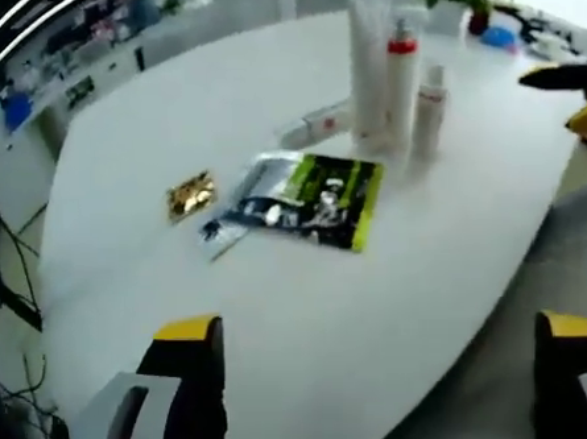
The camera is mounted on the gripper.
(1) please estimate depth for the tall white tube near (x=370, y=70)
Give it in cm. Digits only.
Solution: 24.0
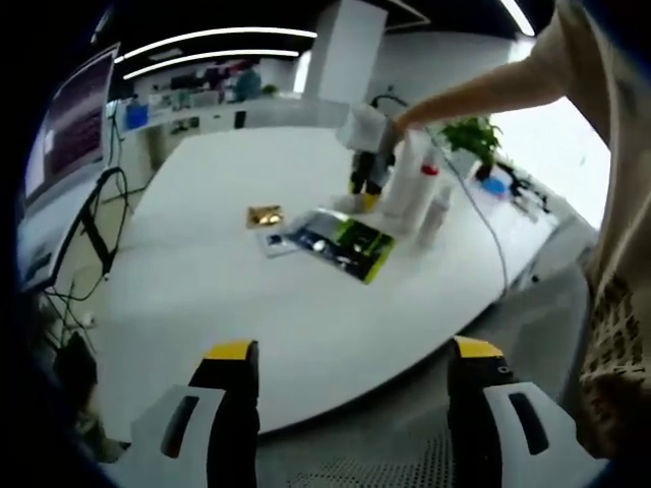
(2) please estimate depth for the gold sachet near (x=264, y=215)
Give it in cm. Digits only.
Solution: 35.7
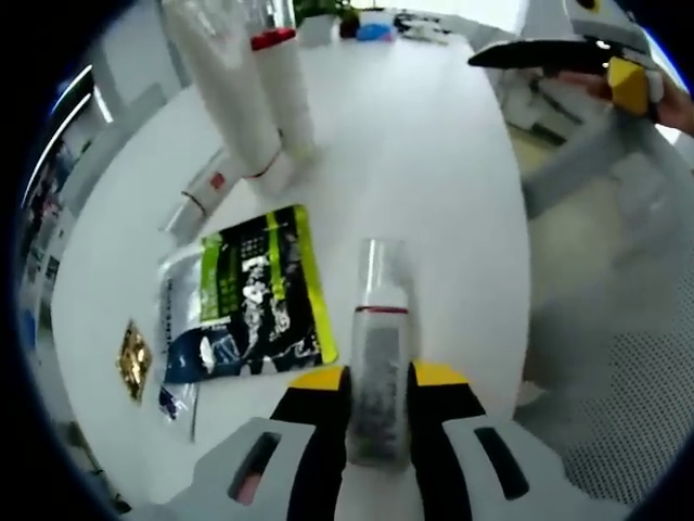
(3) please estimate depth for pixel (x=266, y=124)
Give it in cm. Digits only.
Solution: 12.7
